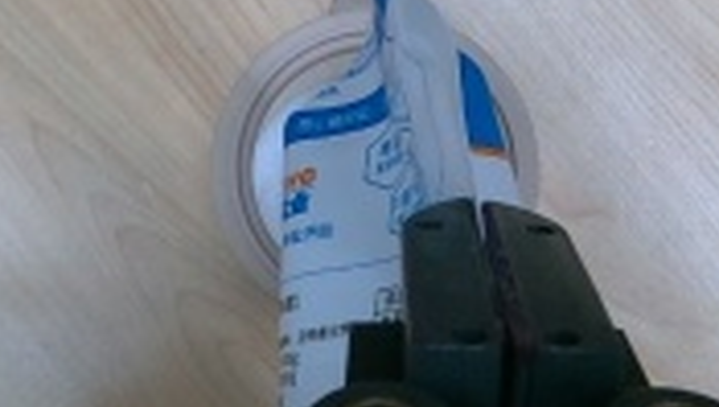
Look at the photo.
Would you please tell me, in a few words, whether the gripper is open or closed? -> Closed, or nearly so
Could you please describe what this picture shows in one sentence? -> A dark gripper is holding a white and blue printed packet over a round, pale, ring-like object on a light wood-grain surface.
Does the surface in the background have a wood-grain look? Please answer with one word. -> Yes
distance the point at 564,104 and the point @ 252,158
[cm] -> The segment joining the point at 564,104 and the point @ 252,158 has a length of 11.0 centimetres.
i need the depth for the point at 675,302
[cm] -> From where the picture was taken, the point at 675,302 is about 30.9 centimetres away.
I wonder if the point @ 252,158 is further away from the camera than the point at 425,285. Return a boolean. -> true
